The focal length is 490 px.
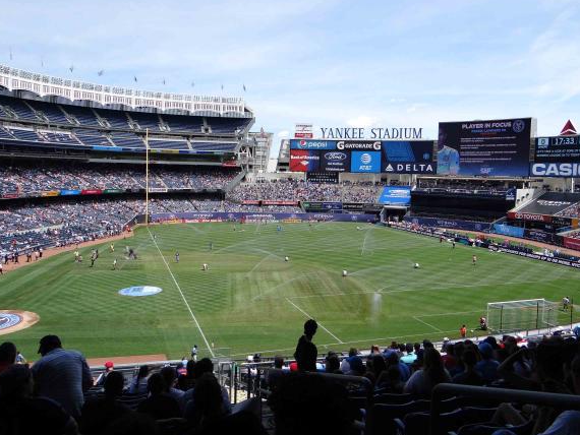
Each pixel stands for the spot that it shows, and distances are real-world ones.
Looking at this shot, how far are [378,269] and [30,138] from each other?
58219 mm

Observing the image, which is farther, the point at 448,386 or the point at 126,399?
the point at 126,399

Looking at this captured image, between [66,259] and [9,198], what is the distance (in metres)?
21.8

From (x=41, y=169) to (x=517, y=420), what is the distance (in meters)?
85.7

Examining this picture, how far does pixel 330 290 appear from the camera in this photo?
1540 inches

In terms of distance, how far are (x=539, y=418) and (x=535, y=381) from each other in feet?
2.39

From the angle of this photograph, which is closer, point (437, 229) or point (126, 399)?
point (126, 399)

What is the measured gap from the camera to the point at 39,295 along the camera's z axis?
3549 cm

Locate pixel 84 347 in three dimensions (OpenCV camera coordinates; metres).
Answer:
(-10.58, 6.70, 25.44)

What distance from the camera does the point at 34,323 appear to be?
28.9 meters

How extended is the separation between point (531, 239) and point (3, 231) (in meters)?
68.6

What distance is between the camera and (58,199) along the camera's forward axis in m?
78.5

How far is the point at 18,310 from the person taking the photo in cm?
3177

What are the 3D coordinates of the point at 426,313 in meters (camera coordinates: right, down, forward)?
(9.24, 6.49, 33.30)

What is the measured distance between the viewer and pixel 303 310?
33.5 metres

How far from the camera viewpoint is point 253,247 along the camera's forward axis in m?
60.2

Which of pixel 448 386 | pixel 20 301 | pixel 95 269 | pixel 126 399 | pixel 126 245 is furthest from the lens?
pixel 126 245

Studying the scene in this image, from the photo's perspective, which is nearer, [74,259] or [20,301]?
[20,301]

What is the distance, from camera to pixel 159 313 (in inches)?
1255

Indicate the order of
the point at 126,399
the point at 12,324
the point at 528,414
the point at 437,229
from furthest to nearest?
1. the point at 437,229
2. the point at 12,324
3. the point at 126,399
4. the point at 528,414

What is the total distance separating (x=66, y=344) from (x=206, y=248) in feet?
109

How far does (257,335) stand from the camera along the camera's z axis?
28056mm

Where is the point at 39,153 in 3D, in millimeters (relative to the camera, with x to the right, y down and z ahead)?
(-39590, -10037, 77694)
